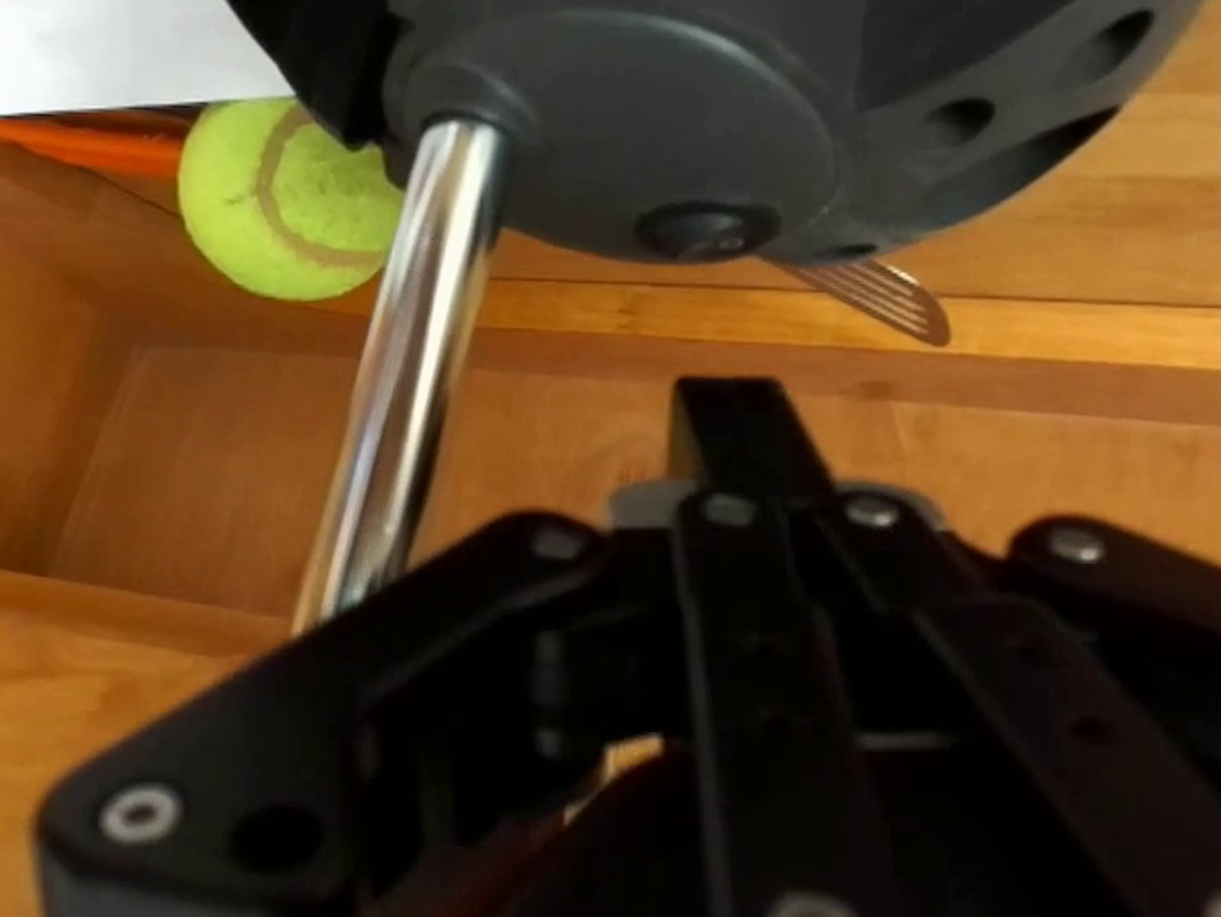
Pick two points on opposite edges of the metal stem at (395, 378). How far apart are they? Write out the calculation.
True span: about 1.3 cm
Edges: (358, 368), (449, 393)
Span in pixels = sqrt((449 - 358)^2 + (393 - 368)^2) = 94 px
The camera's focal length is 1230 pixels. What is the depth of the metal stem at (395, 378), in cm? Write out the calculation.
Distance from the camera = focal length * true span / span in pixels = 1230 * 1.3 / 94 = 17.0 cm
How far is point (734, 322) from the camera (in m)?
0.400
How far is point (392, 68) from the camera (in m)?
0.181
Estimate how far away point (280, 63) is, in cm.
23.1
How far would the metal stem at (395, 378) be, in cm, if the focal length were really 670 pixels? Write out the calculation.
Distance from the camera = focal length * true span / span in pixels = 670 * 1.3 / 94 = 9.3 cm
